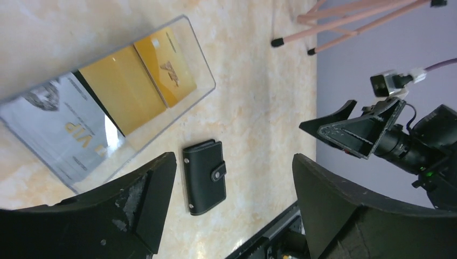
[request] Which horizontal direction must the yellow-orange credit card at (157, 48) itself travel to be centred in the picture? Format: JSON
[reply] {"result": "right"}
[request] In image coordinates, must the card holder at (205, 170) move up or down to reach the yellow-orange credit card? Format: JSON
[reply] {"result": "up"}
